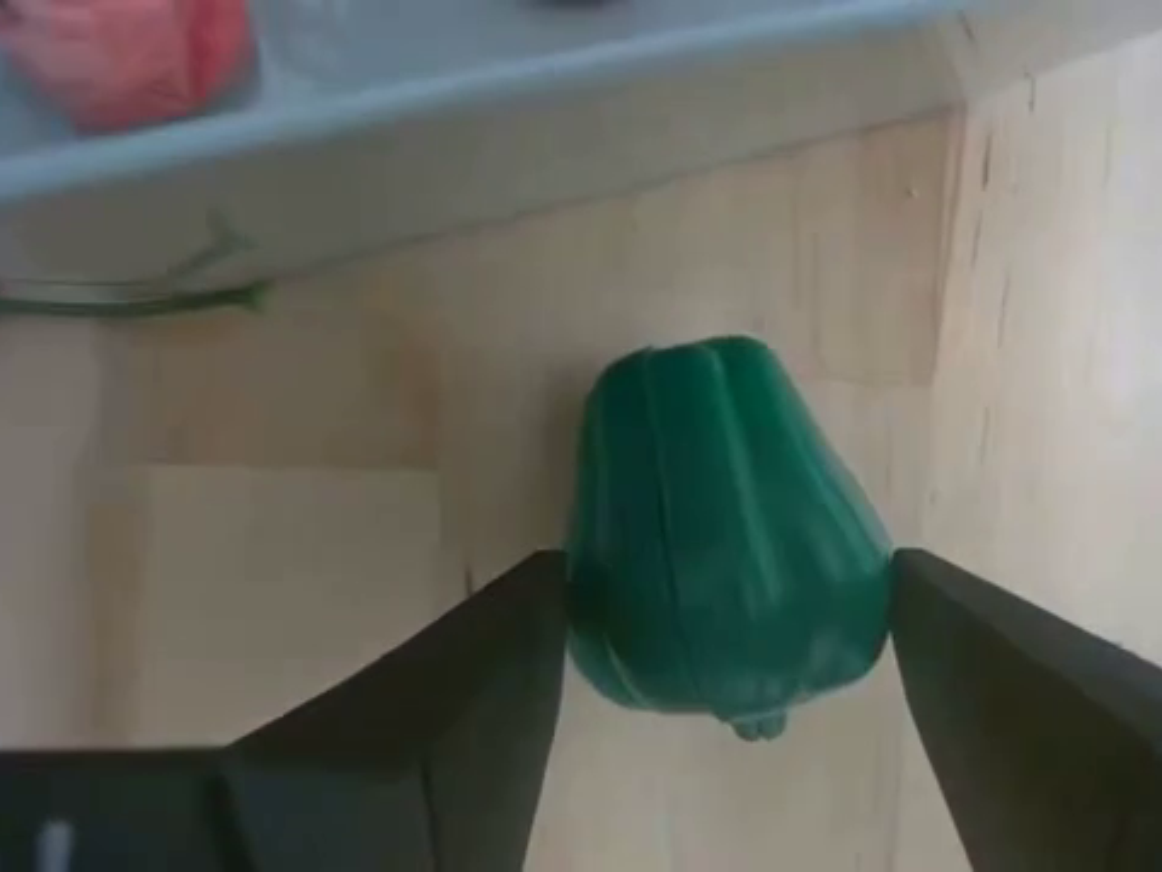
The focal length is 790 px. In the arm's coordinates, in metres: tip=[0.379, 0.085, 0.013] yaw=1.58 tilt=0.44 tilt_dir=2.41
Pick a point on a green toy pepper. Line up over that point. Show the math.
Green toy pepper: pixel (727, 534)
Going straight down, the gripper lands at: (741, 574)
Gap right in the picture ≈ -0.006 m
Gap up in the picture ≈ 0.008 m
Picture right, in the arm's axes = (cos(yaw), sin(yaw)) = (cos(1.58), sin(1.58)) = (-0.009, 1.000)
Picture up, in the arm's axes = (-sin(yaw), cos(yaw)) = (-1.000, -0.009)
Move = gap right × picture right + gap up × picture up = -0.006 × (-0.009, 1.000) + 0.008 × (-1.000, -0.009) = (-0.008, -0.006) m
Goal = tip + move = (0.379, 0.085) + (-0.008, -0.006) = (0.371, 0.079) m
Length of the move = √((-0.008)² + (-0.006)²) = 0.010 m
Lined up before the move (within 0.02 m)? 0.010 < 0.02, so yes
